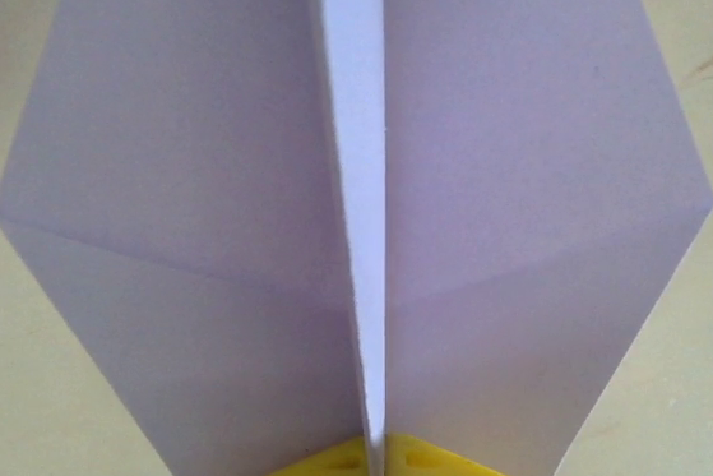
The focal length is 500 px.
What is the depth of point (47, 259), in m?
0.10
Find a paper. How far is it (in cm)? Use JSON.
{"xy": [325, 206], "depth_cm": 10.3}
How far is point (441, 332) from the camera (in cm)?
10.7
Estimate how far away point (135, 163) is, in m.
0.10
